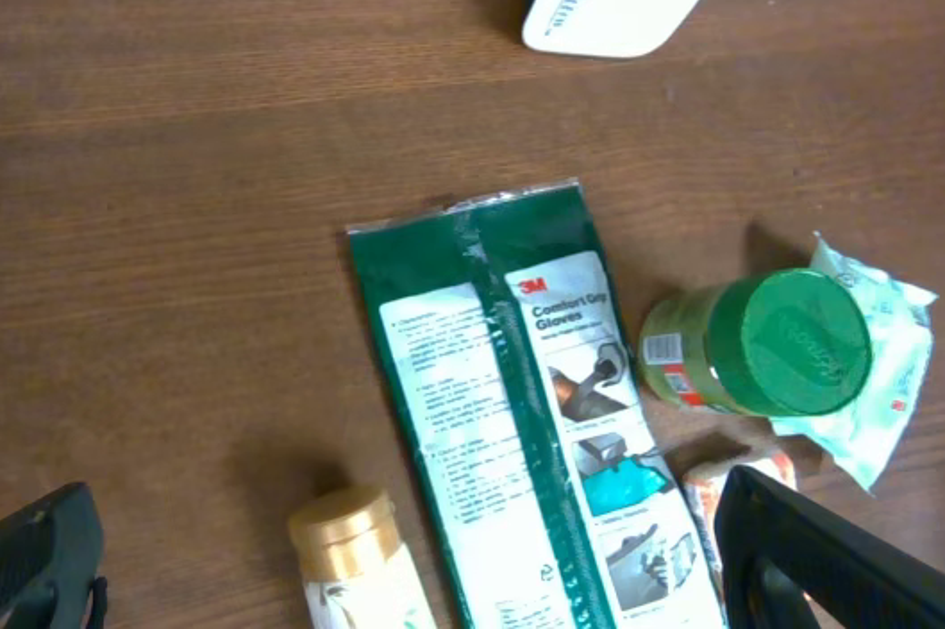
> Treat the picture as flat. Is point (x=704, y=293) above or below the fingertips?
Point (x=704, y=293) appears above the fingertips in the picture.
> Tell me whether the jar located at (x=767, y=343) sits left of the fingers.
no
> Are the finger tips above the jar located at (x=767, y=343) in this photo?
No.
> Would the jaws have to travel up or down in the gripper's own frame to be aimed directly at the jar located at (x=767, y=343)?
Shift down.
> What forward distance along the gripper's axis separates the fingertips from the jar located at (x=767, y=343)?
Around 5.8in to go.
